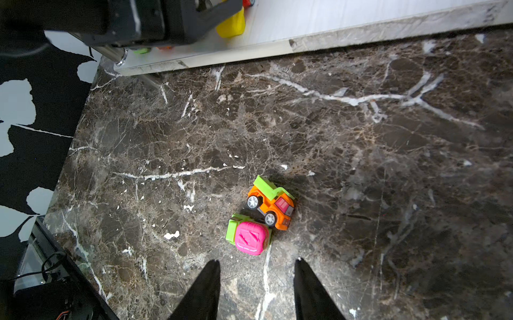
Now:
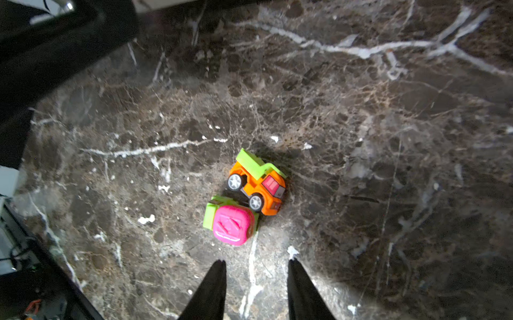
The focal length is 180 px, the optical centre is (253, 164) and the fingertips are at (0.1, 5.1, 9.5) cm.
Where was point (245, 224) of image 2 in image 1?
[262, 237]
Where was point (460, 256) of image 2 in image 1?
[437, 264]
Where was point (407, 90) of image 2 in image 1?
[387, 131]
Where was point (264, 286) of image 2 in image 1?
[276, 294]
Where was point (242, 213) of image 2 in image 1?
[259, 228]
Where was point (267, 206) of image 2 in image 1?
[280, 222]
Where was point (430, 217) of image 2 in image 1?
[412, 232]
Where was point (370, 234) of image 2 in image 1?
[364, 246]
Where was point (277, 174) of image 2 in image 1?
[287, 195]
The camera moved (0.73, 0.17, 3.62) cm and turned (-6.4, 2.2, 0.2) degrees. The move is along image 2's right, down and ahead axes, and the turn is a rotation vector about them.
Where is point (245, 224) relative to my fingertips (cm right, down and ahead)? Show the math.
In image 1: (262, 237)
Lens distortion: small
Corrected for the turn = (262, 237) rotated by (6.4, -2.2, -0.2) degrees = (255, 214)
Disparity in x = 255 - 245 = 10 px
Pixels from centre = 255 - 253 = 2 px
Depth = (focal length * move right - pixels from centre * move ahead) / disparity = (180 * 0.73 - 2 * 3.62) / 10 = (131.4 - 7.24) / 10 = 124.16 / 10 = 12.4 cm
Right of the camera ~ -0.5 cm
Down from the camera ~ 3.9 cm
Offset = (right, down, depth) - fingertips = (-0.5, 3.9, 12.4) - (0.1, 5.1, 9.5) = (-0.6, -1.2, 2.9) cm
Between the fingers? no
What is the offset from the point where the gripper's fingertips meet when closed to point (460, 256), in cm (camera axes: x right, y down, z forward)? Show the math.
In image 1: (437, 264)
Lens distortion: small
Corrected for the turn = (437, 264) rotated by (6.4, -2.2, -0.2) degrees = (415, 236)
Disparity in x = 415 - 460 = -45 px
Pixels from centre = 415 - 253 = 162 px
Depth = (focal length * move right - pixels from centre * move ahead) / disparity = (180 * 0.73 - 162 * 3.62) / (-45) = (131.4 - 586.44) / (-45) = -455.04 / (-45) = 10.1 cm
Right of the camera ~ 11.7 cm
Down from the camera ~ 4.8 cm
Offset = (right, down, depth) - fingertips = (11.7, 4.8, 10.1) - (0.1, 5.1, 9.5) = (11.6, -0.3, 0.6) cm
Between the fingers? no
